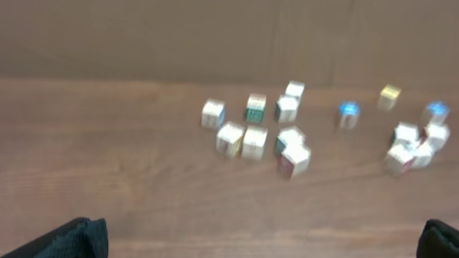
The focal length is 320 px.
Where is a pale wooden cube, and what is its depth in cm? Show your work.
Pixel: (389, 94)
Endpoints: (383, 110), (392, 86)
Size in the image = √((392 - 383)² + (110 - 86)²) = 26 px
Real size ≈ 5.1 cm
Depth = focal length · real size / size in the image = 320 · 5.1 / 26 = 62.8 cm
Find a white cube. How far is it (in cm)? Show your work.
Pixel: (254, 139)
Endpoints: (250, 159), (257, 127)
Size in the image = √((257 - 250)² + (159 - 127)²) = 33 px
Real size ≈ 5.2 cm
Depth = focal length · real size / size in the image = 320 · 5.2 / 33 = 50.4 cm
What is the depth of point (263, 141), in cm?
46.2
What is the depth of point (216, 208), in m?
0.39
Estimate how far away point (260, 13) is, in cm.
57.6
